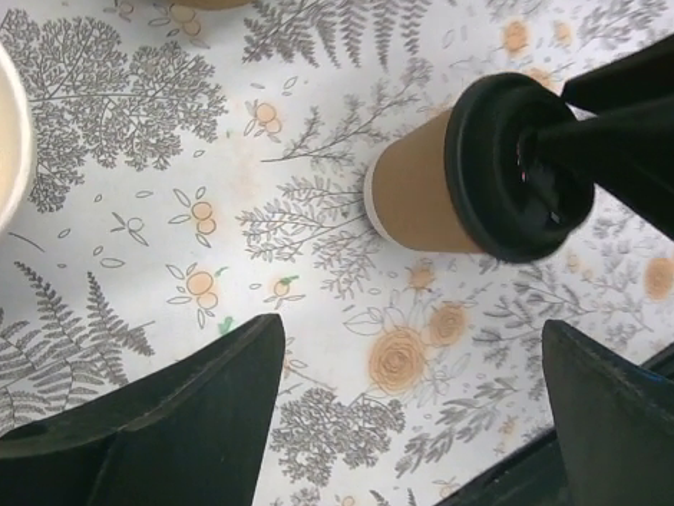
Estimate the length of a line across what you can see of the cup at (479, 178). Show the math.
Physical span ≈ 8.2 cm
Edge pixels: (434, 117), (538, 258)
Apparent span = √((538 − 434)² + (258 − 117)²) = 175 px
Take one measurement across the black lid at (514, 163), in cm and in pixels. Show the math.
Physical span ≈ 8.5 cm
Edge pixels: (491, 77), (540, 258)
Apparent span = √((540 − 491)² + (258 − 77)²) = 188 px
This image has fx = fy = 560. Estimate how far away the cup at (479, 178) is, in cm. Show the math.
Depth = focal length × physical span ÷ apparent span = 560 × 8.2 ÷ 175 = 26.2 cm
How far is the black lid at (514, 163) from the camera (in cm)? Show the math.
Depth = focal length × physical span ÷ apparent span = 560 × 8.5 ÷ 188 = 25.3 cm
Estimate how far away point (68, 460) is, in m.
0.059
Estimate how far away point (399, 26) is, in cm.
33.2
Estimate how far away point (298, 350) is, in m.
0.317
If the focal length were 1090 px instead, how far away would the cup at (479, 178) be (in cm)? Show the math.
Depth = focal length × physical span ÷ apparent span = 1090 × 8.2 ÷ 175 = 51.1 cm
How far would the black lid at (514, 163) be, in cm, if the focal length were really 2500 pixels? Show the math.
Depth = focal length × physical span ÷ apparent span = 2500 × 8.5 ÷ 188 = 113.0 cm
